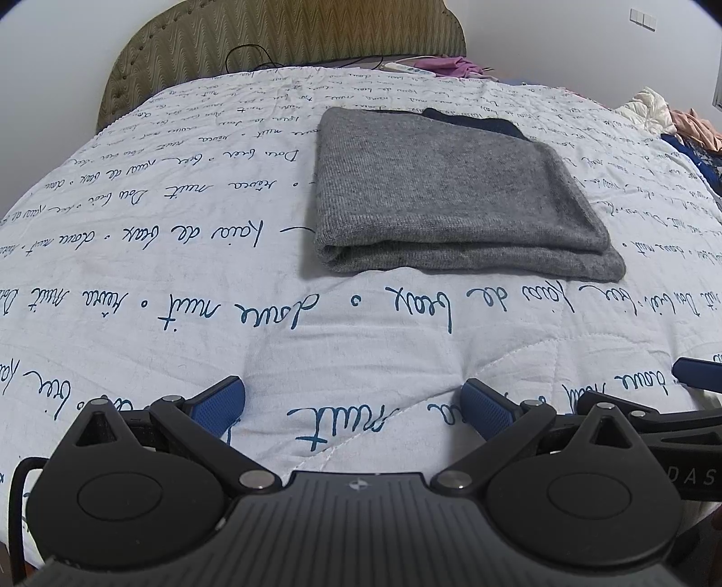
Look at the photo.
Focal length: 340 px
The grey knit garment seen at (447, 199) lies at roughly 0.215 m from the camera.
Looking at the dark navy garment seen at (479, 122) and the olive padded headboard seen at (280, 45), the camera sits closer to the dark navy garment.
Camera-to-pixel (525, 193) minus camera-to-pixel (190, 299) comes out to 0.047 m.
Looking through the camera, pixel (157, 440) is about 0.081 m away.
